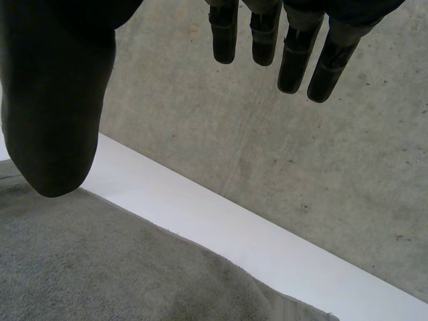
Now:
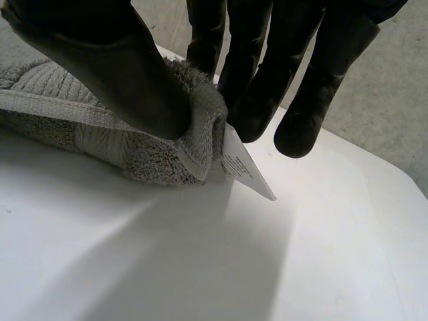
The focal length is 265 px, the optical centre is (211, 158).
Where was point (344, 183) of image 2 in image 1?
out of view
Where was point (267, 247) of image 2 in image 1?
out of view
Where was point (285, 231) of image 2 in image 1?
out of view
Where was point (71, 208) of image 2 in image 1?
out of view
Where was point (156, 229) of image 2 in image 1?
out of view
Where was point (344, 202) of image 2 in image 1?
out of view
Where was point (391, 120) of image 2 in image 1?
out of view
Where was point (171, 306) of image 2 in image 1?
out of view
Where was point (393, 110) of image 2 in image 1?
out of view
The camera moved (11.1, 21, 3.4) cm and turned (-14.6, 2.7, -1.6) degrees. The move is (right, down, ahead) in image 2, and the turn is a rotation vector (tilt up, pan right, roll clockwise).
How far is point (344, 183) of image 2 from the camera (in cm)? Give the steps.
In image 1: out of view, so can't triangulate
Estimated depth ≈ 33.6 cm
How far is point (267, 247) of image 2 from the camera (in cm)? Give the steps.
In image 1: out of view, so can't triangulate
Estimated depth ≈ 17.6 cm
